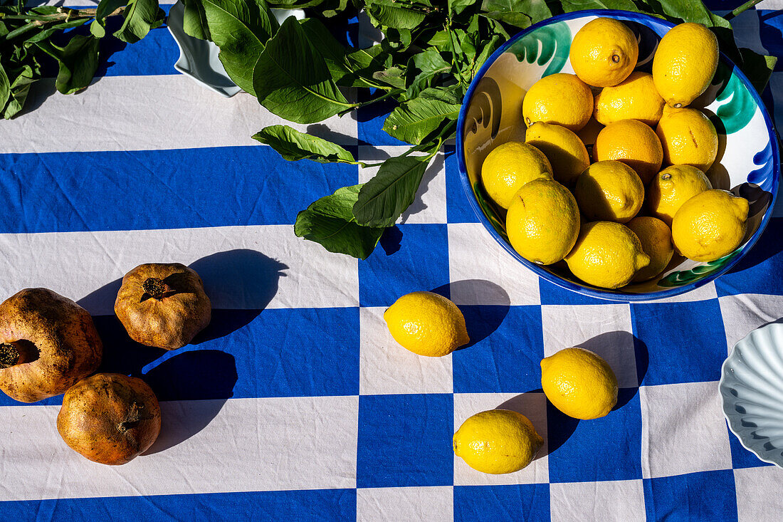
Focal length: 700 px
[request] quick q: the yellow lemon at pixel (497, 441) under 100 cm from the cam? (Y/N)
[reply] Y
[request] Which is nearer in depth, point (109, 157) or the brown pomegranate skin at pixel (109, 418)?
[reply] The brown pomegranate skin at pixel (109, 418)
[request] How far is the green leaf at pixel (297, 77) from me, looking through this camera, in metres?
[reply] 0.65 m
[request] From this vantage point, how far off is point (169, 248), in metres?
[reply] 0.71 m
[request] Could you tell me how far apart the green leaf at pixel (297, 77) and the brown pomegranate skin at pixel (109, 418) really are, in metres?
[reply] 0.34 m
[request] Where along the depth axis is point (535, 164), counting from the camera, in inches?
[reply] 23 in
